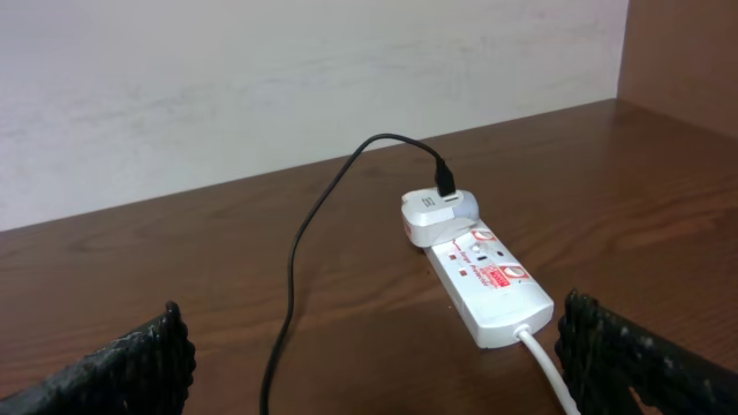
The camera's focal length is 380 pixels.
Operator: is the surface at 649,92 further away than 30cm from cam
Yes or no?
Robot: Yes
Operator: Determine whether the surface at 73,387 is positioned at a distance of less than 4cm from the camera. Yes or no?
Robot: No
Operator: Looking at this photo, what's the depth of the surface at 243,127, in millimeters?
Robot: Approximately 576mm
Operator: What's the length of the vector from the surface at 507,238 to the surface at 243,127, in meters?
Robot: Approximately 0.41m
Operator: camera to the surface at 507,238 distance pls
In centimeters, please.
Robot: Approximately 38cm
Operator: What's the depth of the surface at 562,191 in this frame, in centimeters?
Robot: Approximately 44cm
